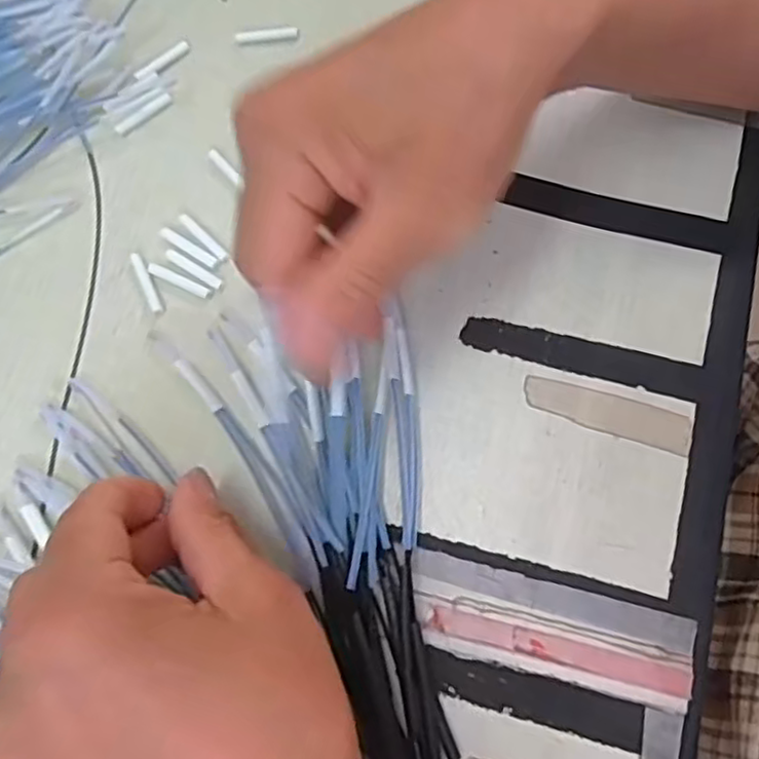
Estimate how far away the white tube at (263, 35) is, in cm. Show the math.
Opposite edges: (234, 39), (299, 33)
Physical size: about 2.8 cm
Size in pixels = sqrt((299 - 234)^2 + (39 - 33)^2) = 65 px
Focal length: about 690 px
Depth = focal length * physical size / size in pixels = 690 * 2.8 / 65 = 29.7 cm
